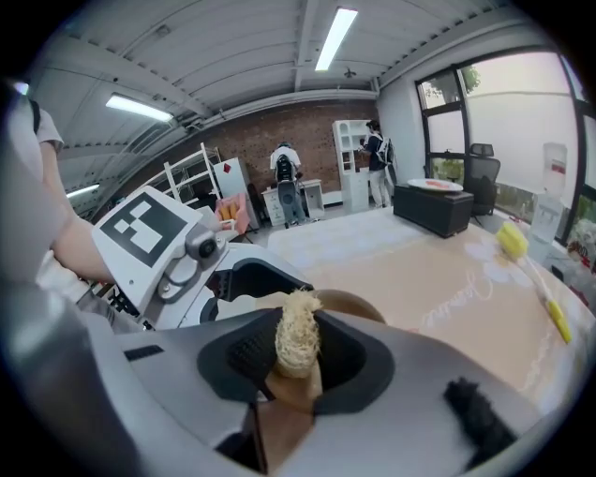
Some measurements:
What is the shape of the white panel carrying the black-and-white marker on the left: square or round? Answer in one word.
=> Square
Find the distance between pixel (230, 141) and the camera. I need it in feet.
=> 8.8
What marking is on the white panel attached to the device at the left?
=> It has a black square marker with a blocky white pattern inside.
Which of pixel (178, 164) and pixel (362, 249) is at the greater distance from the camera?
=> pixel (178, 164)
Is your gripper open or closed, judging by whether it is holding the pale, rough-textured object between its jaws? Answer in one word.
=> Closed
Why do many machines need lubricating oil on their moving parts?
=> Lubricating oil reduces friction and wear between the moving parts.
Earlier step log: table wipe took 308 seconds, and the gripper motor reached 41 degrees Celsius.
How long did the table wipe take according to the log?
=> The table wipe took 308 seconds.
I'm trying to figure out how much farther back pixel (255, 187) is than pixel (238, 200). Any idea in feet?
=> 2.0
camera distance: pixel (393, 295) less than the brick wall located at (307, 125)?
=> Yes.
